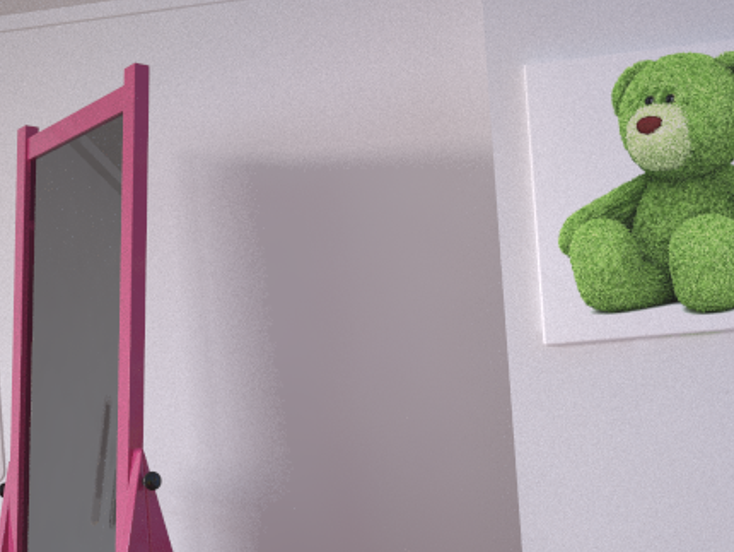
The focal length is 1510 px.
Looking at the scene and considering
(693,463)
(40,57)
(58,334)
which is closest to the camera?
(693,463)

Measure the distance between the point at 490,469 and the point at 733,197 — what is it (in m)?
0.73

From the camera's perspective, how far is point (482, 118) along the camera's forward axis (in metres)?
2.82

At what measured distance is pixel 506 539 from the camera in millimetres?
2726

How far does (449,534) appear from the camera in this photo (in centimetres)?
275

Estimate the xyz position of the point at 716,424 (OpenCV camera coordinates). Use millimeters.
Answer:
(538, 227, 2292)

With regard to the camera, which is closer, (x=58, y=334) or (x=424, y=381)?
(x=58, y=334)

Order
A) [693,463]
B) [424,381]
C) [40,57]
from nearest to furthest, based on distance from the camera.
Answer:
[693,463] < [424,381] < [40,57]

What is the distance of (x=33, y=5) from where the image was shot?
9.97ft

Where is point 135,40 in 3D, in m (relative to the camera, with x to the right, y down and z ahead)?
(-0.44, -0.45, 3.01)

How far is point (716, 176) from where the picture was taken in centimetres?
231

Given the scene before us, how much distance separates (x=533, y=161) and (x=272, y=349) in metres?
0.73

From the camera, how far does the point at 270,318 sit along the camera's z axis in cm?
289

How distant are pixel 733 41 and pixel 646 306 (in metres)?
0.42

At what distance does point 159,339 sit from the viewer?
2940mm

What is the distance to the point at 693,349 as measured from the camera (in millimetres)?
2312

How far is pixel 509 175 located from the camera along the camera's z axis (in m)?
2.42

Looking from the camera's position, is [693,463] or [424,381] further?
[424,381]

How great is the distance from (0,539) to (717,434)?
1.27 meters

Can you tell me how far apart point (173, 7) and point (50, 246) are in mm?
584

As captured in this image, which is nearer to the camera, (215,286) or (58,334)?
(58,334)

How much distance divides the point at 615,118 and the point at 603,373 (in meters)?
0.39

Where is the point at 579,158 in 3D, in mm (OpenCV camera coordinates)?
(332, -182, 2372)
